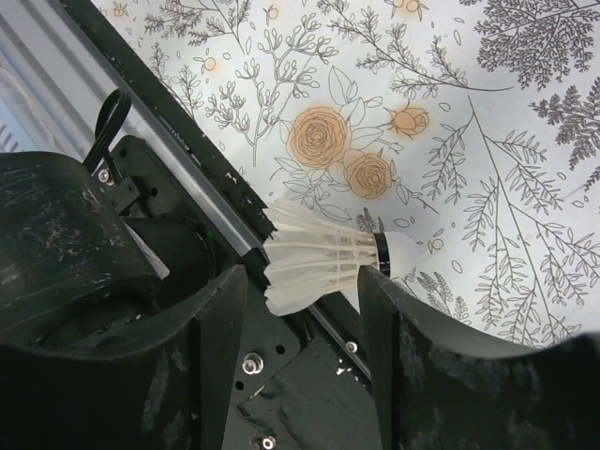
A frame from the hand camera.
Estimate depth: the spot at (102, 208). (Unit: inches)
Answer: About 6.0 in.
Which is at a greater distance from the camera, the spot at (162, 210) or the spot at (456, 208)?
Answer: The spot at (162, 210).
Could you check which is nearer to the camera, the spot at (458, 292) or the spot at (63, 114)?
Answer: The spot at (458, 292).
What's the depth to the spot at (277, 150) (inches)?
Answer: About 9.5 in.
